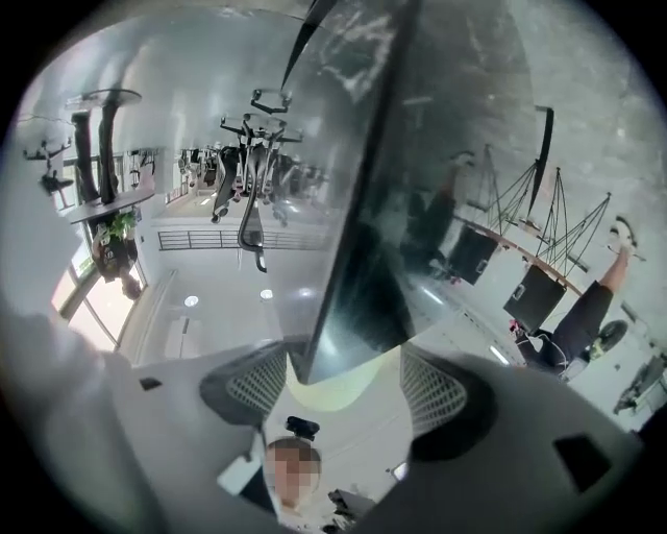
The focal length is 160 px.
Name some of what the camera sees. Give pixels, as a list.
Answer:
- cup (325, 394)

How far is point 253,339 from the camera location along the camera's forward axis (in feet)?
15.43
